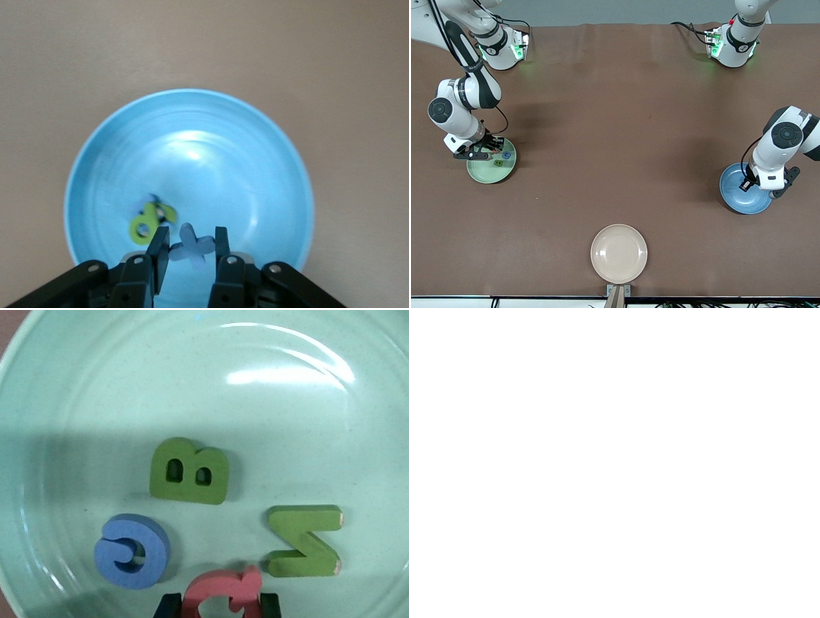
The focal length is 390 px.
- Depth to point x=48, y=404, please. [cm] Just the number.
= 15.7
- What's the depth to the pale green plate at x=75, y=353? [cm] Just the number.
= 15.2
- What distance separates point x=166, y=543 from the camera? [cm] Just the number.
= 16.4
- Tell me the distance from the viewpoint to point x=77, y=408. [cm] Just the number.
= 16.1
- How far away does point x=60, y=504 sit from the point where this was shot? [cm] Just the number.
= 16.8
